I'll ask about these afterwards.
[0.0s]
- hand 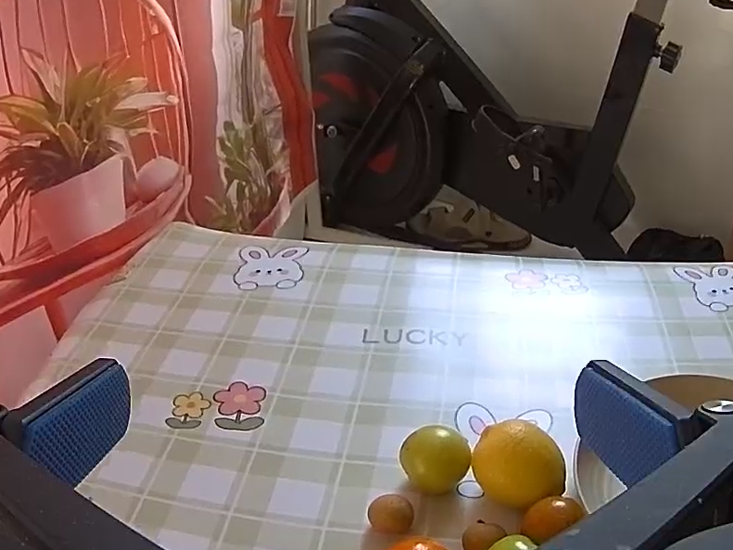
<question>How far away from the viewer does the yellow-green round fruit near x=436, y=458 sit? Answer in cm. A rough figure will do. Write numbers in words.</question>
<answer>forty-two centimetres</answer>
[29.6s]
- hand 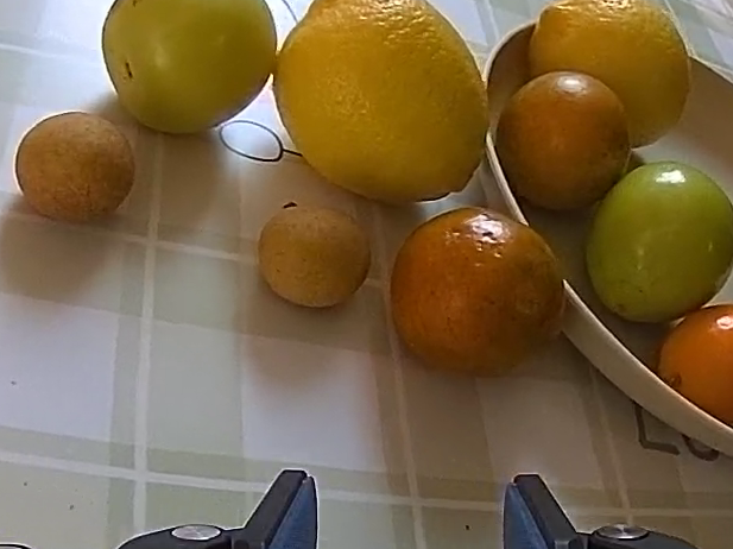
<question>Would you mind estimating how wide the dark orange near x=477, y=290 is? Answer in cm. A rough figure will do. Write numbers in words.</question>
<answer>four centimetres</answer>
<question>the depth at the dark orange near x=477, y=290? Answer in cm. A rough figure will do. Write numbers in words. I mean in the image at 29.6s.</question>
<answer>twenty-one centimetres</answer>
